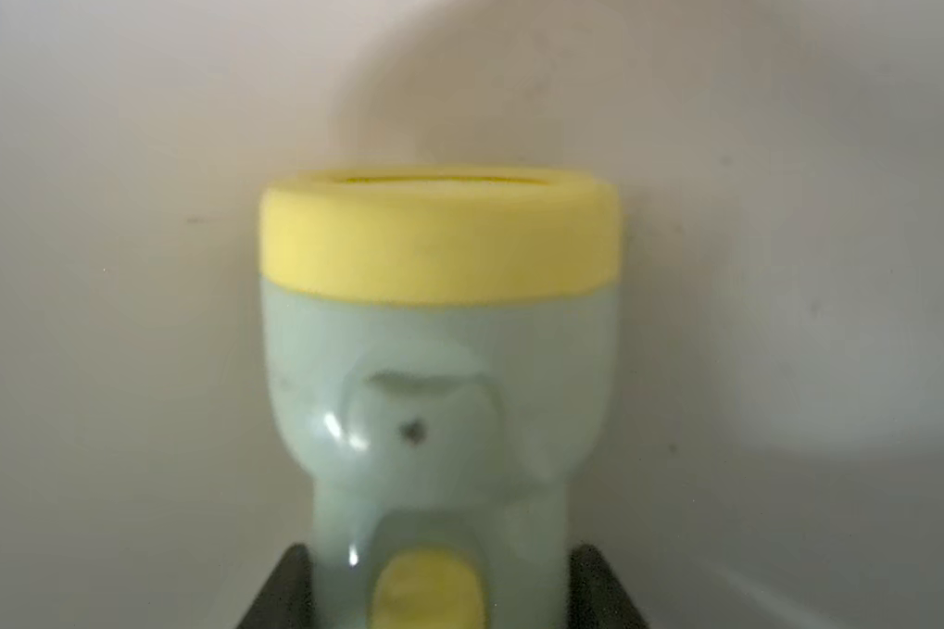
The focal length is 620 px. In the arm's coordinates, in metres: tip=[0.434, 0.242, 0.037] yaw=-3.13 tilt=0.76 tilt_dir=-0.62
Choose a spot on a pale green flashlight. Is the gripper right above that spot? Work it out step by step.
Pale green flashlight: at (441, 445)
Spot straight below the gripper: (493, 539)
Gap right in the image ~ 0.018 m (measured in the arm's xy plane; from this camera angle, the point appears left of the landing spot)
Gap up in the image ~ 0.031 m
Image right, in the arm's axes = (cos(yaw), sin(yaw)) = (cos(-3.13), sin(-3.13)) = (-1.000, -0.012)
Image up, in the arm's axes = (-sin(yaw), cos(yaw)) = (0.012, -1.000)
Move = gap right * image right + gap up * image up = 0.018 * (-1.000, -0.012) + 0.031 * (0.012, -1.000) = (-0.018, -0.031) m
New position = tip + move = (0.434, 0.242) + (-0.018, -0.031) = (0.416, 0.211) m
Distance to move = sqrt((-0.018)**2 + (-0.031)**2) = 0.036 m
Lined up (within 0.02 m)? 0.036 >= 0.02, so no
